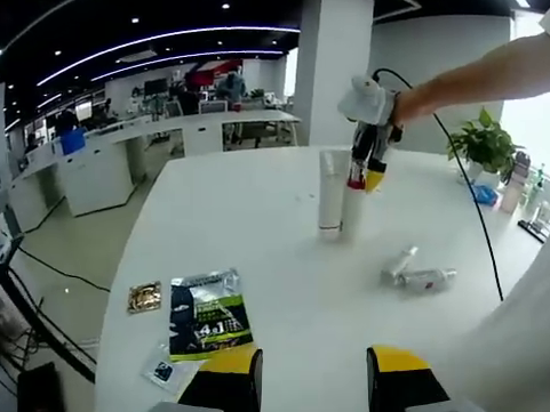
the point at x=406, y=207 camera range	0.62 metres.
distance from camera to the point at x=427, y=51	2.16 metres.
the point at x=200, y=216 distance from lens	0.58 metres.
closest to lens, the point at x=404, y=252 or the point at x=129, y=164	The point at x=404, y=252.
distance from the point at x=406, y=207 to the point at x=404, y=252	0.27 metres.
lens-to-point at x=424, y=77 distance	2.32 metres.
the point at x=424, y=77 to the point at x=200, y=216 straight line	3.15 metres.
